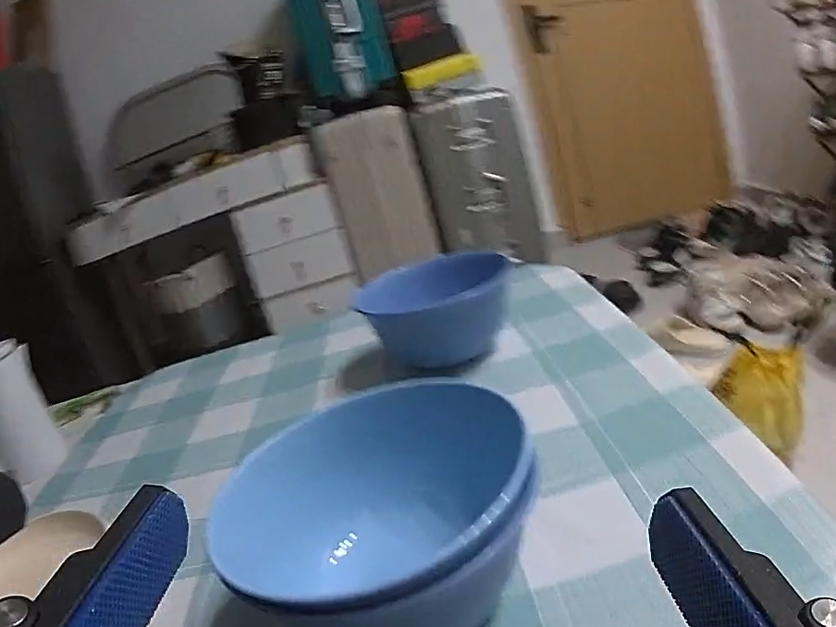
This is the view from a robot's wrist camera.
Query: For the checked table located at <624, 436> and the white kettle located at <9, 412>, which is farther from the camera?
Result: white kettle
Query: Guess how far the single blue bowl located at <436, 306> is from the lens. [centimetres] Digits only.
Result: 49
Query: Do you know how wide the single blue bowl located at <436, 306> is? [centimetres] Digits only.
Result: 13
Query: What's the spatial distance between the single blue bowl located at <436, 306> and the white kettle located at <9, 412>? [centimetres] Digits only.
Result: 71
